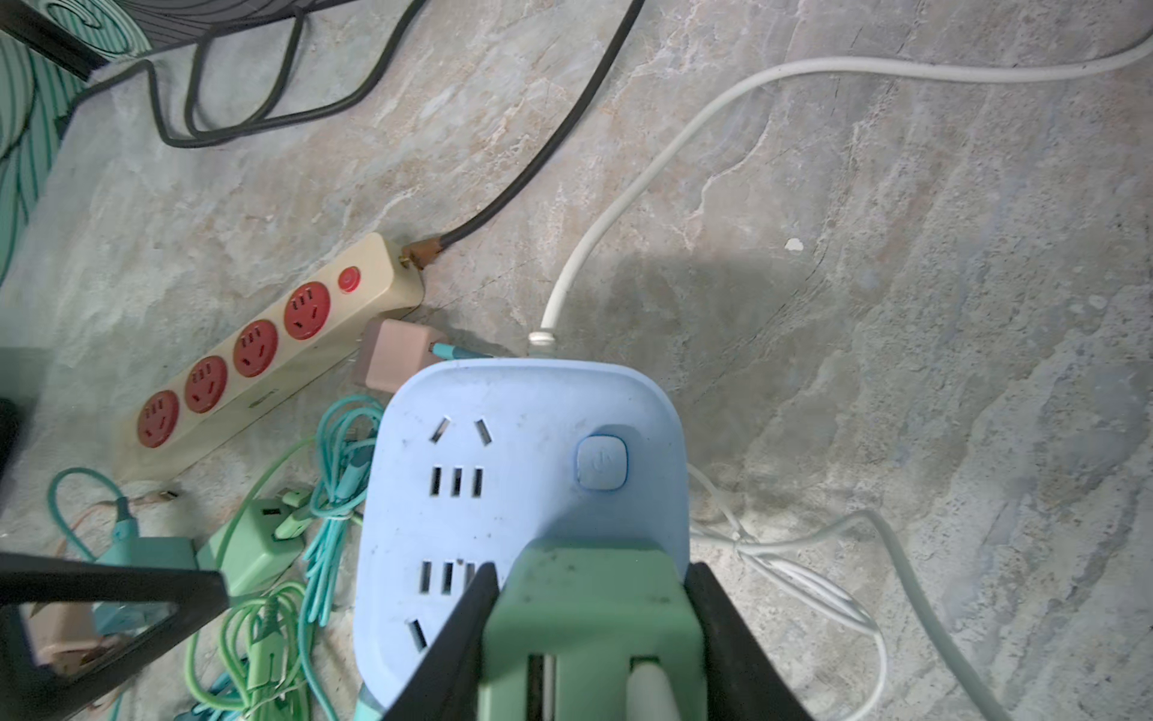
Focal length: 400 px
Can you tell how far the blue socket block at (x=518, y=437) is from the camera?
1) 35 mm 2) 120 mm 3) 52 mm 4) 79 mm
2)

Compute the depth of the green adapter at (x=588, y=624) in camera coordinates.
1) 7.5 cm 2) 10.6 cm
1)

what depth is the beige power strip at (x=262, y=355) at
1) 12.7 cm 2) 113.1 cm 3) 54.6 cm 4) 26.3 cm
4)

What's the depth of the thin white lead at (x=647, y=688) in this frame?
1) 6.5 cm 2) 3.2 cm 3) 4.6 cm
1)

